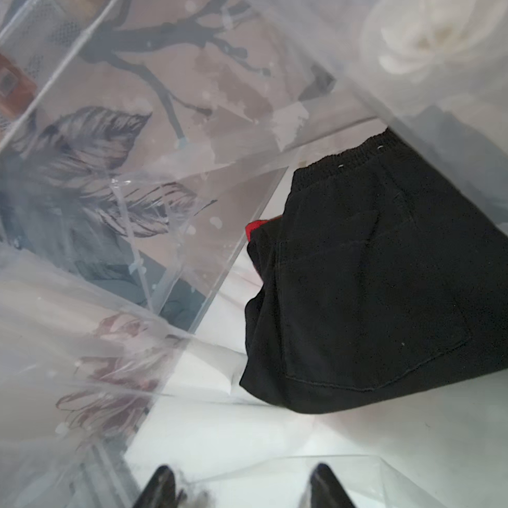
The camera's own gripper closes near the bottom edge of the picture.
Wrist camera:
what sideways move puts the gripper in line with the dark trousers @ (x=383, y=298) in cm? Return JSON. Positive means right. Answer: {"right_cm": 12.4}
The dark trousers: still ahead of the fingertips after they advance 10 centimeters in the direction they face? Return JSON. Answer: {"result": true}
